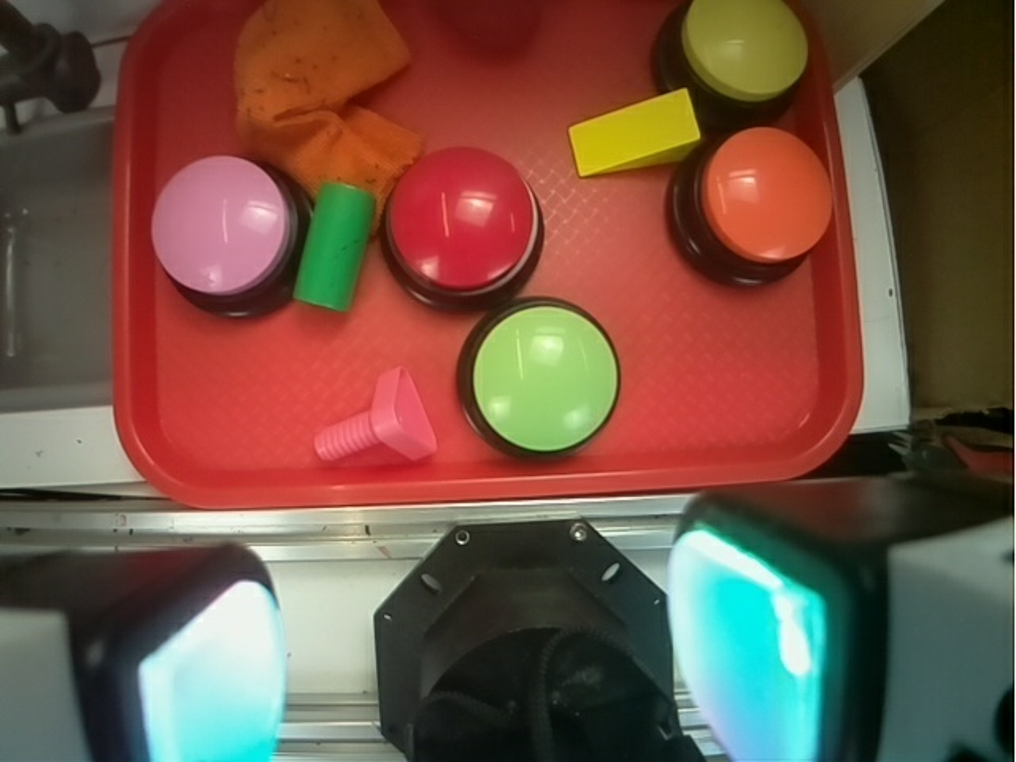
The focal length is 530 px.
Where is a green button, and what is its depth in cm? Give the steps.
Pixel: (543, 378)
Opposite edges: (538, 299), (538, 456)
Apparent size = 456 - 299 = 157 px
True size ≈ 7.9 cm
Distance from the camera = focal length · true size / apparent size = 530 · 7.9 / 157 = 26.7 cm
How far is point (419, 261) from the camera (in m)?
0.262
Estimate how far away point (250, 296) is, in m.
0.266
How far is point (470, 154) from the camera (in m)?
0.263
